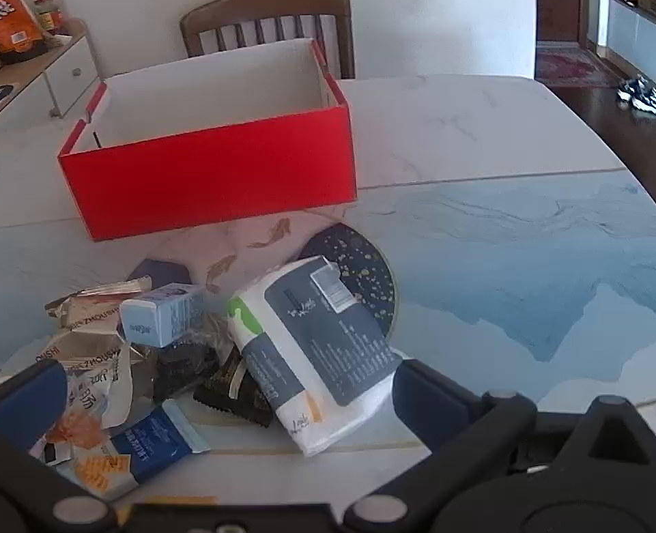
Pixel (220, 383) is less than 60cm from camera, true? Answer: yes
